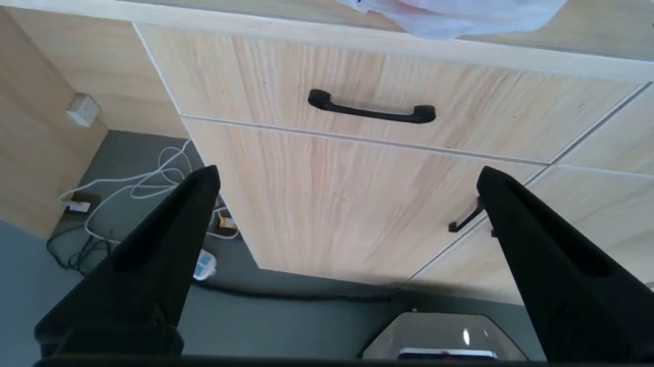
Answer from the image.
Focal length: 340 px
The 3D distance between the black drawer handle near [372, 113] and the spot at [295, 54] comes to 9.1 cm.
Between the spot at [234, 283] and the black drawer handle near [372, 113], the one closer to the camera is the black drawer handle near [372, 113].
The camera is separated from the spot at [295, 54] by 30.0 cm.
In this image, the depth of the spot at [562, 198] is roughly 46.0 cm.
